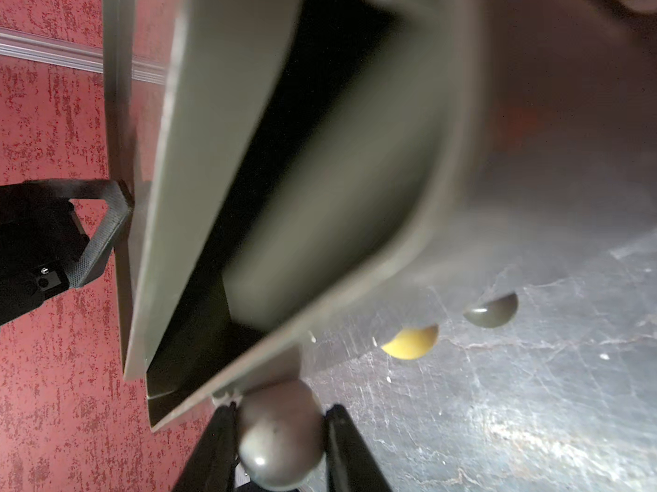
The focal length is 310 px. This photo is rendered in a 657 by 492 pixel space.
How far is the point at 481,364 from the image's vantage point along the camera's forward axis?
0.238 metres

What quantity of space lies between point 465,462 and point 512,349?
3.67 inches

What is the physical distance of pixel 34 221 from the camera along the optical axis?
0.167m

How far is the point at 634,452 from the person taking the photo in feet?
0.600

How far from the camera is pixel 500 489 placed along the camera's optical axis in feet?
0.764

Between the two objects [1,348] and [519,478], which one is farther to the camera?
[1,348]

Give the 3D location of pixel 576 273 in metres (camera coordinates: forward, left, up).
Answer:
(0.196, -0.132, -0.014)

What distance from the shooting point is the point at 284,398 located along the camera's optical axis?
3.53 inches

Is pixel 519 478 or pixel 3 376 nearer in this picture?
pixel 519 478

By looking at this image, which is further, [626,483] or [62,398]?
[62,398]

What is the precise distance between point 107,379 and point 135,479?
211 millimetres

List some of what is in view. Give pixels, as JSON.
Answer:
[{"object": "olive knob", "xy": [492, 311]}, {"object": "yellow knob", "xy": [410, 342]}]

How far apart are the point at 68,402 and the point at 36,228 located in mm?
591

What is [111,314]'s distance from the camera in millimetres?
604

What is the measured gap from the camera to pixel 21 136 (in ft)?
1.736

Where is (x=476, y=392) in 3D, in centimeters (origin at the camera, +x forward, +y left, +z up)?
(24.2, -10.2, -9.7)

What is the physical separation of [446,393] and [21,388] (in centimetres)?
72.5

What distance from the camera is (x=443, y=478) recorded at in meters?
0.264
